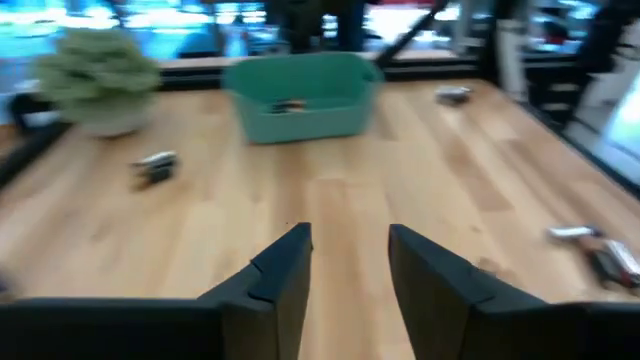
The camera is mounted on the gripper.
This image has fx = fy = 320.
### Need depth of the spot at 341,234 from the camera. A rough figure will do. Spell it out.
thirty-two centimetres

### Is the camera closer to the spot at 28,109 than to the spot at 203,50? Reply YES or NO.
YES

### Nearer to camera: the spot at 519,269, or the spot at 381,124?
the spot at 519,269

